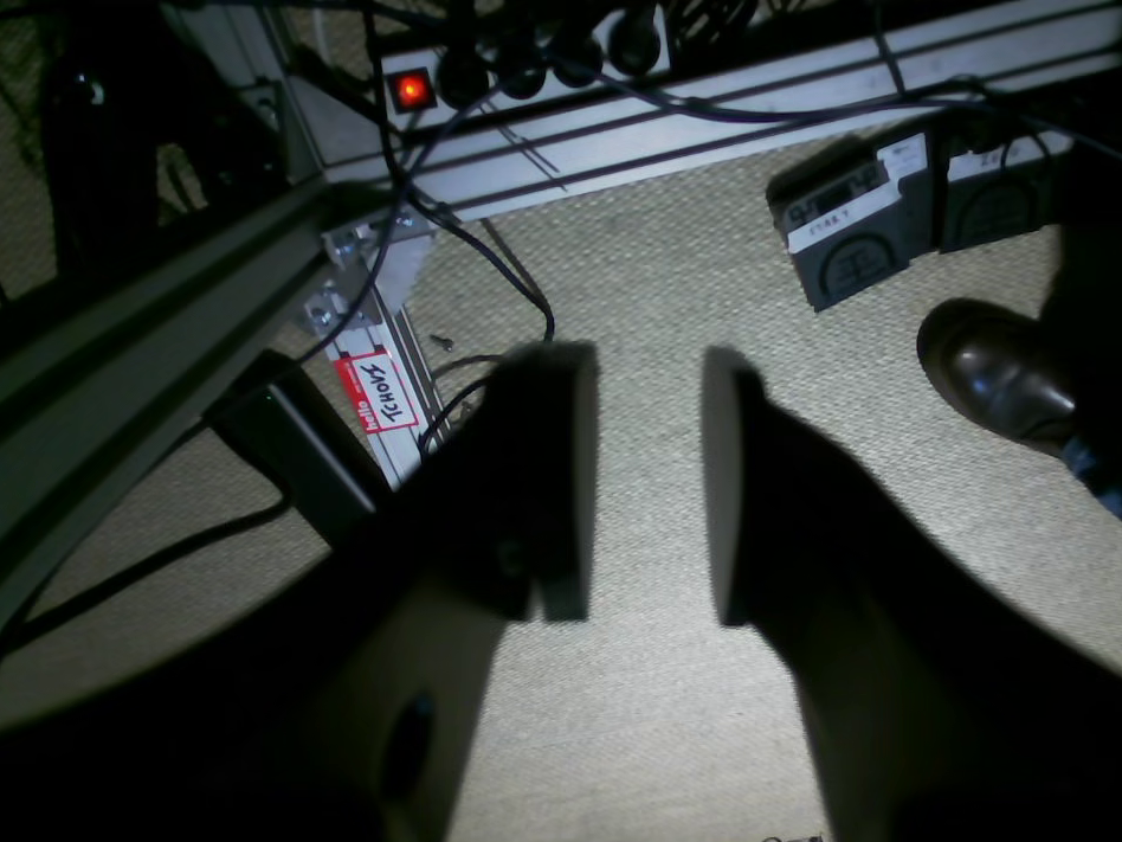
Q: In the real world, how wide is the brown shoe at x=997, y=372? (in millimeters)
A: about 115 millimeters
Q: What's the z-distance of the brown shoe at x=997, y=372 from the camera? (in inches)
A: about 25.0 inches
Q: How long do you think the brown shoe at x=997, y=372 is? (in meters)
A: about 0.166 meters
